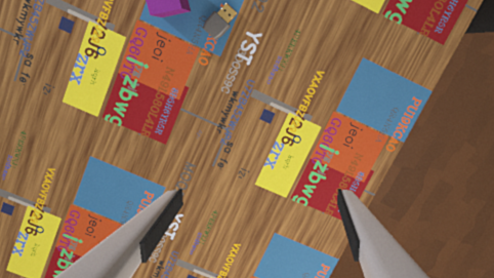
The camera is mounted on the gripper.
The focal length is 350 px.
> Relative to the gripper, is the USB stick at <219, 22> on the left?
yes
> Which one, up or down in the camera frame, makes the tool point straight at the USB stick at <219, 22>?
up
> would 100 millimeters of forward travel leave the gripper short of the USB stick at <219, 22>
yes
